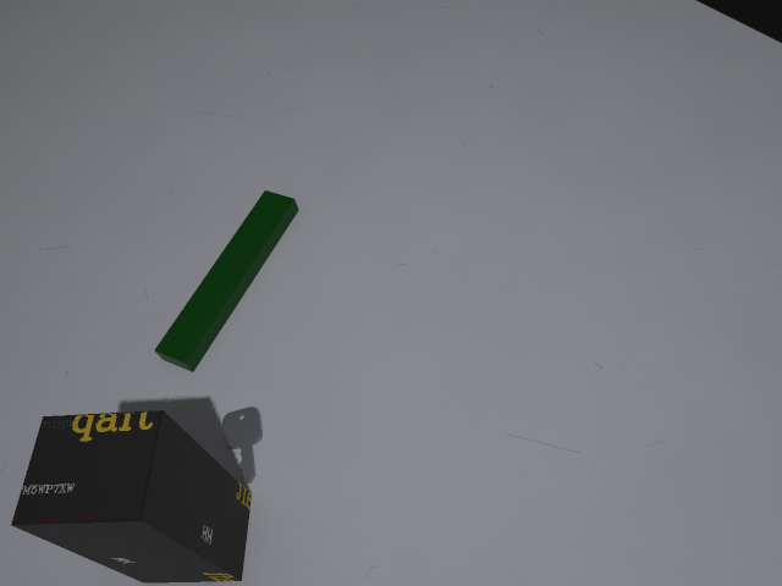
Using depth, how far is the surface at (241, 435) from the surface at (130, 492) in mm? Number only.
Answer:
120
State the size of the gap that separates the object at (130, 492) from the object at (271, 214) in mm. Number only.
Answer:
70
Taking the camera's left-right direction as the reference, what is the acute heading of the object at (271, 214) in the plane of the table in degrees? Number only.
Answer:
64
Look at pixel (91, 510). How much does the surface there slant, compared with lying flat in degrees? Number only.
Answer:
0
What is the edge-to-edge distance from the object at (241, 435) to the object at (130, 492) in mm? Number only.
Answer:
5
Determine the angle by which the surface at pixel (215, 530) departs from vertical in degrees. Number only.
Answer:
0
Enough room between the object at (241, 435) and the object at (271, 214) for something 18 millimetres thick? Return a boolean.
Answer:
True
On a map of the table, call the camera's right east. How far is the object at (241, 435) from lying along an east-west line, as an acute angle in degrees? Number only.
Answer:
78
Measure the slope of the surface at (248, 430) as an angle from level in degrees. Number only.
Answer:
0
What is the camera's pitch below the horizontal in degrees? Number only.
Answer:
56
